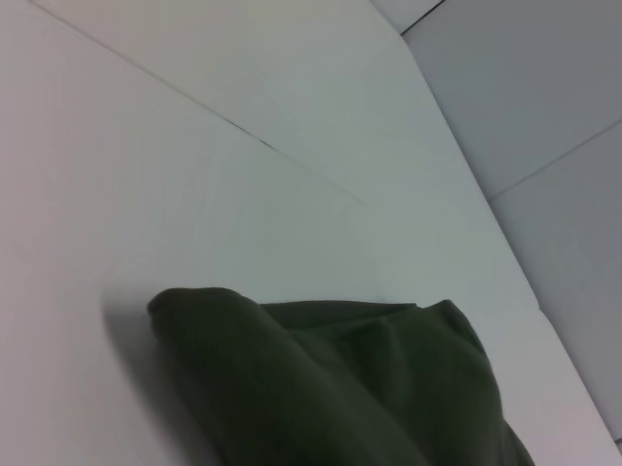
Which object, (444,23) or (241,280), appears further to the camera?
(444,23)

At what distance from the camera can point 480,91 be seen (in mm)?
1007

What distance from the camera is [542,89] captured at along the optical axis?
0.939 metres

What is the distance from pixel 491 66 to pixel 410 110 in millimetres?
247

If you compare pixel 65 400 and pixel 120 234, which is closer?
pixel 65 400

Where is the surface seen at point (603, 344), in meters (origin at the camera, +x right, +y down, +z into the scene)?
(0.397, 0.143, 0.796)

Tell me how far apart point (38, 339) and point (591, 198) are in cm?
83.0

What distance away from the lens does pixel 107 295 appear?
22.4cm

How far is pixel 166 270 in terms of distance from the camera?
0.846 feet

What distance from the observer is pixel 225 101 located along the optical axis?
15.51 inches

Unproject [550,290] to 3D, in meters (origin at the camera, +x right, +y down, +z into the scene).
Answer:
(0.352, 0.077, 0.856)

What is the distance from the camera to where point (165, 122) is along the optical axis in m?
0.321

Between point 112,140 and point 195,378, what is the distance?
123 mm

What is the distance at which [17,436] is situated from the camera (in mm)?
170

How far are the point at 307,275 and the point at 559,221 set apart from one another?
25.16 inches

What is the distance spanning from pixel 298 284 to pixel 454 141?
0.729 m

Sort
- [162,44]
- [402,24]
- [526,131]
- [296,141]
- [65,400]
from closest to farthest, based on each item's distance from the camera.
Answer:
[65,400], [162,44], [296,141], [526,131], [402,24]

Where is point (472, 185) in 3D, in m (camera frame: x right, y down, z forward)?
(0.258, -0.079, 0.913)

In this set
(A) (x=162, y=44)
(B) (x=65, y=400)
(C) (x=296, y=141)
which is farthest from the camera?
(C) (x=296, y=141)

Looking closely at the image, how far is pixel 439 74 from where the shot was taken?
1.065m

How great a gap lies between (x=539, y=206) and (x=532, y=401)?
1.339ft

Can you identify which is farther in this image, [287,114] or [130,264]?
[287,114]

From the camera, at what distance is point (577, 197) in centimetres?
86.5
